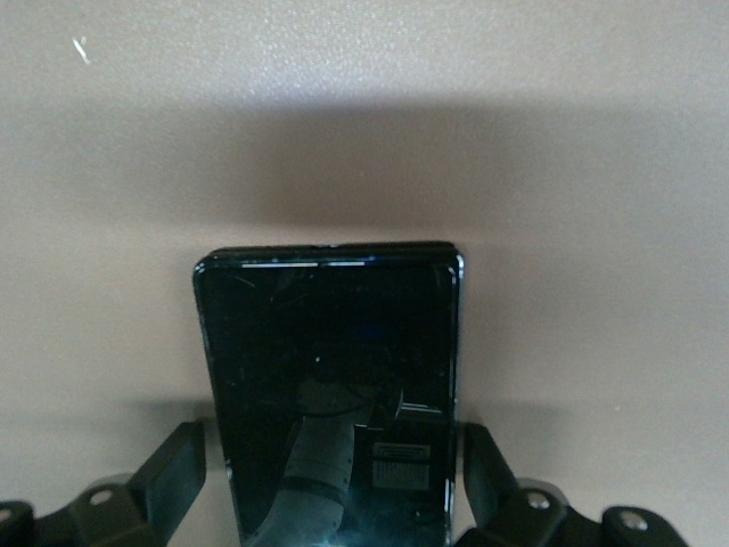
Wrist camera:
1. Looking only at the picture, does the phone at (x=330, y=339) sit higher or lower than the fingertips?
In the picture, the phone at (x=330, y=339) appears higher than the fingertips.
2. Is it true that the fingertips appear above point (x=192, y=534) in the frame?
Yes.
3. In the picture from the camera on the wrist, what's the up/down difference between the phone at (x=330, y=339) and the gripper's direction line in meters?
The phone is 0.047 metres up.
